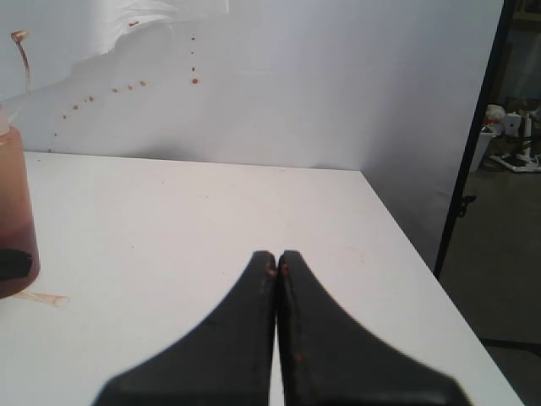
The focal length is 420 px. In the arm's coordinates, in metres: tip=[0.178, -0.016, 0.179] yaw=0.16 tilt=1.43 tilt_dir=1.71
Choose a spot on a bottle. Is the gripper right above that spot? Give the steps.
Bottle: pixel (13, 212)
Spot straight below the gripper: below the image
Gap right in the image ≈ -0.181 m
Gap up in the image ≈ 0.180 m
Image right, in the arm's axes = (cos(yaw), sin(yaw)) = (cos(0.16), sin(0.16)) = (0.987, 0.159)
Image up, in the arm's axes = (-sin(yaw), cos(yaw)) = (-0.159, 0.987)
Move = gap right × image right + gap up × image up = -0.181 × (0.987, 0.159) + 0.180 × (-0.159, 0.987) = (-0.207, 0.149) m
New position = tip + move = (0.178, -0.016) + (-0.207, 0.149) = (-0.029, 0.133) m
Distance to move = √((-0.207)² + 0.149²) = 0.255 m
Lined up (within 0.02 m)? 0.255 ≥ 0.02, so no
